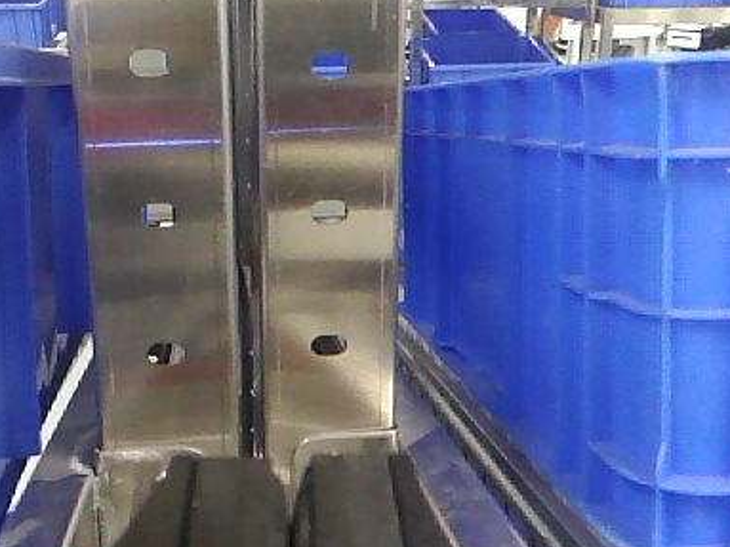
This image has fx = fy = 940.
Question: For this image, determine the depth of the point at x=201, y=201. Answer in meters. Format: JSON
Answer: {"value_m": 0.303}

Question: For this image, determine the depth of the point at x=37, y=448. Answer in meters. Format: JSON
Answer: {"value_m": 0.323}

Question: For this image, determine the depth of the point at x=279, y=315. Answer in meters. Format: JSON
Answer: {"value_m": 0.332}

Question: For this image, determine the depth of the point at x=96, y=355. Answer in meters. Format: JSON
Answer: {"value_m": 0.317}

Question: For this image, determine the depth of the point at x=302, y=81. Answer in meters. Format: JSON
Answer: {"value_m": 0.306}

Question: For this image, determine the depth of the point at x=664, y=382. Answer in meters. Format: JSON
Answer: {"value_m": 0.313}

